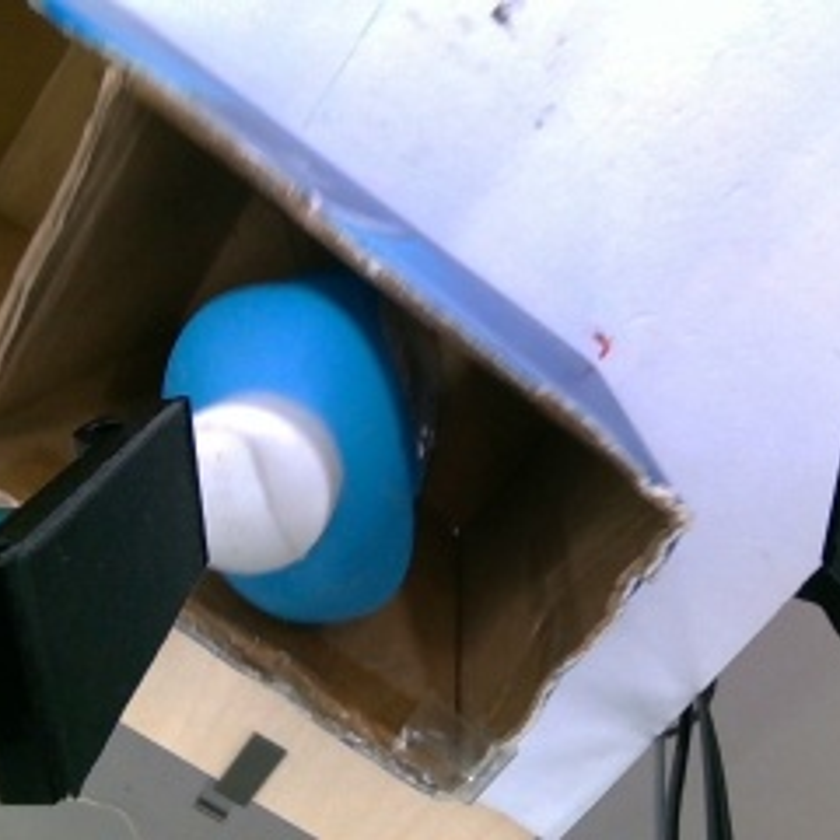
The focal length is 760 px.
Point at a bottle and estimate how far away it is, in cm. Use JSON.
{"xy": [285, 358], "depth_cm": 15.6}
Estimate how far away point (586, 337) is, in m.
0.322
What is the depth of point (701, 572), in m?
0.349
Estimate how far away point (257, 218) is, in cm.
31.9
